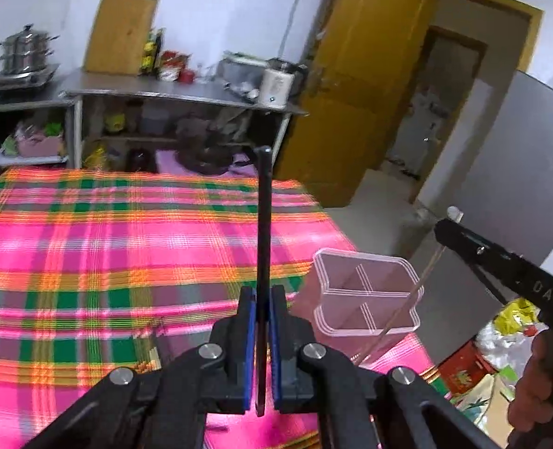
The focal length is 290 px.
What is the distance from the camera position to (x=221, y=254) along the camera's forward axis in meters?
0.464

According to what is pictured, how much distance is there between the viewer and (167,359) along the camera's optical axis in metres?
0.296

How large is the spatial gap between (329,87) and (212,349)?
165.3 cm

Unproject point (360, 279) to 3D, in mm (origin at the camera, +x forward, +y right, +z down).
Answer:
(351, 107, 69)

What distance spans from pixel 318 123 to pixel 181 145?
0.799 m

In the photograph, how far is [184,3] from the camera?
1.127 meters

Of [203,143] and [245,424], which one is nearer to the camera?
[245,424]

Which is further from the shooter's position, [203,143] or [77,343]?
[203,143]

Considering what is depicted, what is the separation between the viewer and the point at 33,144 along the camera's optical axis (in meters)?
0.826

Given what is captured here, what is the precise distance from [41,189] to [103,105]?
0.995 m

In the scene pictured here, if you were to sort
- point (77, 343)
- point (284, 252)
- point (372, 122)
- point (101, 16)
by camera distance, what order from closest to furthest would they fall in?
point (77, 343) < point (284, 252) < point (101, 16) < point (372, 122)

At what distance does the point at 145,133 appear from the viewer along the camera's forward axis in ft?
4.570

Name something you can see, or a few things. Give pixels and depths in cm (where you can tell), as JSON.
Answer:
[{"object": "black chopstick", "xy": [264, 217]}, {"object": "pink plaid table", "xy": [76, 272], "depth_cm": 33.3}, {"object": "holder", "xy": [367, 300], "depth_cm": 32.8}]

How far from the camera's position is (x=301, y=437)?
0.269 m

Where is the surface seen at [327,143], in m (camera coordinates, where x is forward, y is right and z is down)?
(1.760, 0.325, -0.513)

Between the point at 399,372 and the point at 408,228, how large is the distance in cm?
265.8

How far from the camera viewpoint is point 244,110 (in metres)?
1.581

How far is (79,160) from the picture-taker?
3.362 ft
